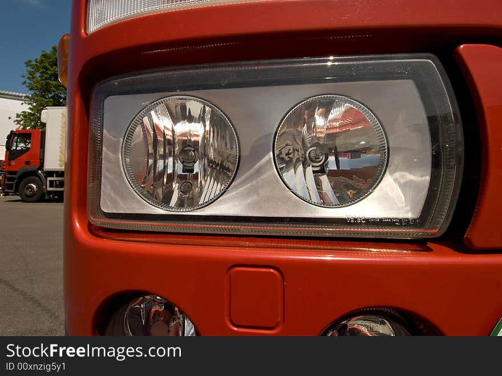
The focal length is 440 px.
### From the rectangular headlight housing seen at x=279, y=149, how far is the round headlamp reflector seen at x=331, y=150?
Around 6.4 centimeters, point to point.

### Checking: how far is the rectangular headlight housing seen at x=279, y=149 from my camera right now?
55.1 centimeters.

### Of pixel x=489, y=183 and pixel x=152, y=184, which one is farther from the camera?
It would be pixel x=152, y=184.

### What's the distance to pixel x=385, y=93 from the camera position?
Around 52.6 centimeters.

### distance from camera to the round headlamp reflector seen at x=331, y=150?
That's 54.1 centimeters.

### How much is the distance from pixel x=489, y=183 to pixel x=213, y=89?
Around 34.1 centimeters.

### In this picture, how far from the camera is pixel x=213, y=89?
Depth: 55.8 centimeters.

